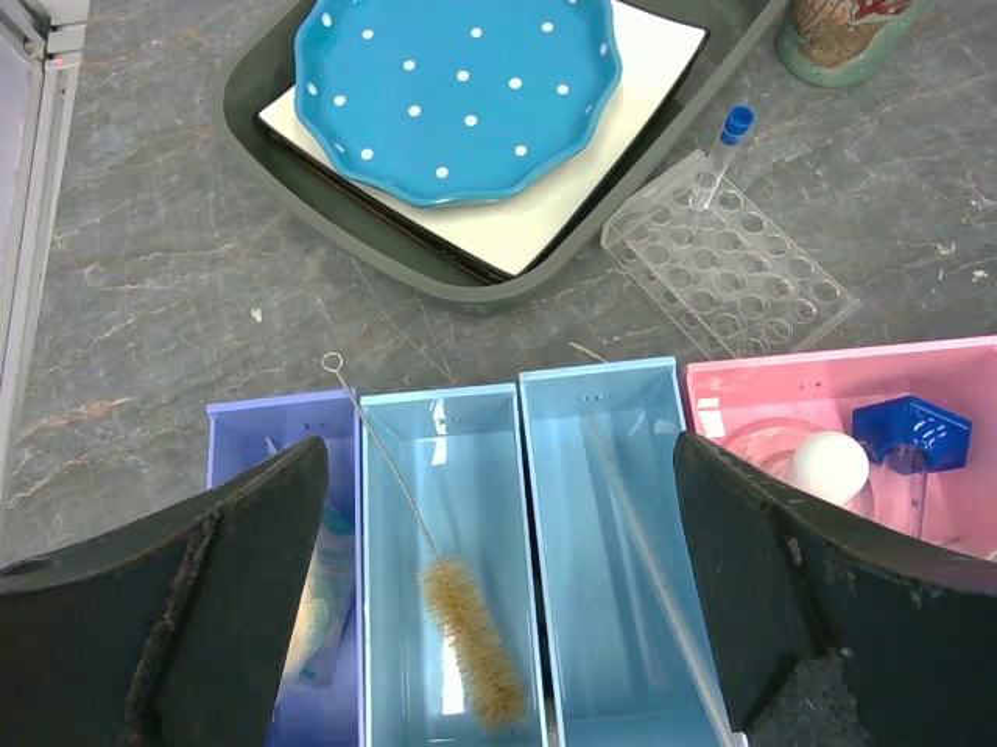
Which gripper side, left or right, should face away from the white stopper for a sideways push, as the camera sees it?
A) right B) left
B)
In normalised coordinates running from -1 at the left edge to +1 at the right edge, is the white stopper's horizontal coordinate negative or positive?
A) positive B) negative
A)
